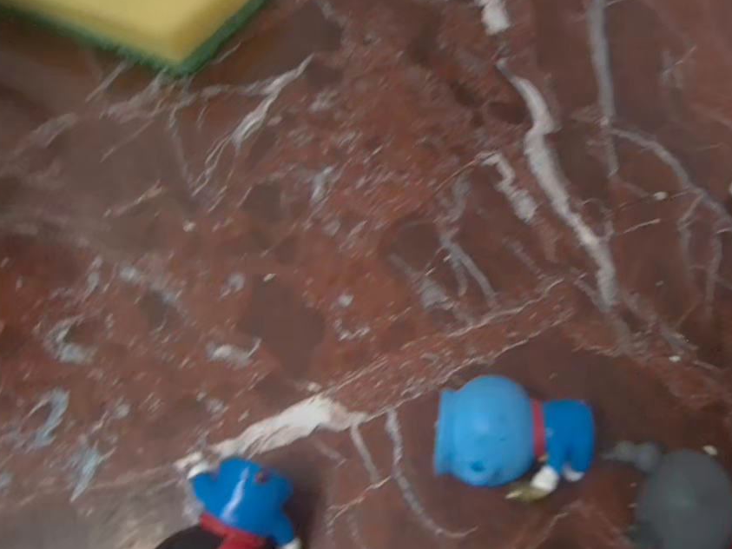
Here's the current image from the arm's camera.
Guess how far point (642, 121) is from the lens. Use centimeters. Just the number.
Answer: 24.1
Depth of point (419, 368) from the viewer in centimeters? Just the number.
Answer: 20.0
How far away does point (577, 163) sit from the point where this was shot in centimeters? Just the number.
Answer: 23.4
